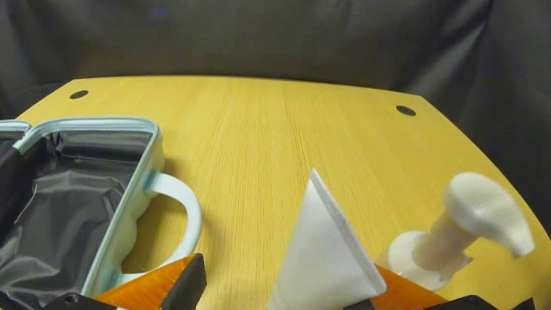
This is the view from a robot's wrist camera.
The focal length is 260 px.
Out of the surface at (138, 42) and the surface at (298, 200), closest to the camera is the surface at (298, 200).
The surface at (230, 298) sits 189 mm from the camera.
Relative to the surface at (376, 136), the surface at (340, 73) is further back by 218 mm.
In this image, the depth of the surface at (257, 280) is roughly 209 mm.
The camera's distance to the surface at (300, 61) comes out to 630 mm.
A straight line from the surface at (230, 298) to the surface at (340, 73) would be 657 mm long.
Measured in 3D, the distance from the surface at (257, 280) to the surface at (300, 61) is 593 mm.
